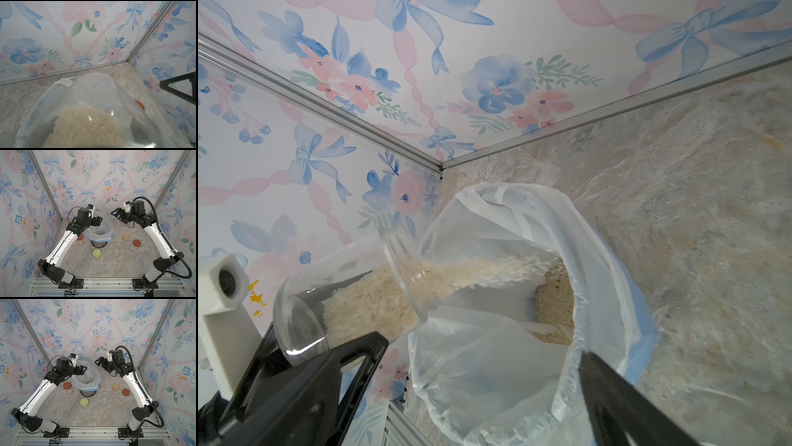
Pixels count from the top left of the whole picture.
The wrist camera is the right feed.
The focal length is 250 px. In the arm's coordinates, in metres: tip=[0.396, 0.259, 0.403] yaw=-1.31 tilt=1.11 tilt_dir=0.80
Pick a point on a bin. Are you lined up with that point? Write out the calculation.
Bin: at (597, 247)
Where the gripper would land if lowered straight down: (668, 349)
Gap right in the image ≈ 0.007 m (measured parallel to the ground, though from here the point appears left of the landing spot)
Gap up in the image ≈ 0.079 m
Image right, in the arm's axes = (cos(yaw), sin(yaw)) = (cos(-1.31), sin(-1.31)) = (0.258, -0.966)
Image up, in the arm's axes = (-sin(yaw), cos(yaw)) = (0.966, 0.258)
Move = gap right * image right + gap up * image up = 0.007 * (0.258, -0.966) + 0.079 * (0.966, 0.258) = (0.078, 0.014) m
Goal = tip + move = (0.396, 0.259) + (0.078, 0.014) = (0.474, 0.273) m
Distance to move = sqrt(0.078^2 + 0.014^2) = 0.079 m
Lined up (within 0.02 m)? 0.079 >= 0.02, so no
